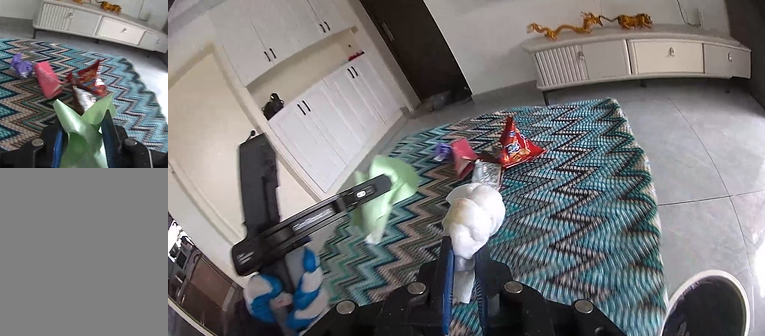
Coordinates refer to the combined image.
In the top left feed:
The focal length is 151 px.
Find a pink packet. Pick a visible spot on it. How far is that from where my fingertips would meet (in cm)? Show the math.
Where the fingertips would meet: pixel (83, 113), depth ≈ 13.1 cm
Pink packet: pixel (47, 81), depth ≈ 28.1 cm
Ahead = object depth - fingertip depth = 28.1 - 13.1 = 15.0 cm
Right of the fingertips ≈ -7.0 cm
Down from the fingertips ≈ -2.2 cm
Straight-line distance = sqrt(ahead^2 + right^2 + down^2) = sqrt(15.0^2 + (-7.0)^2 + (-2.2)^2) = 16.7 cm
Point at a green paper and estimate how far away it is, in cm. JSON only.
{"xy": [86, 142], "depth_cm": 9.6}
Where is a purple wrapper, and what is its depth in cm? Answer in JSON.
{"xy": [21, 67], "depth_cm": 27.7}
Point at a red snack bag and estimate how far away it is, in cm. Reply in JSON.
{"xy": [91, 81], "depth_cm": 30.4}
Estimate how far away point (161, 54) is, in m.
2.082
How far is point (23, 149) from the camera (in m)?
0.069
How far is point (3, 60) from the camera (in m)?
0.316
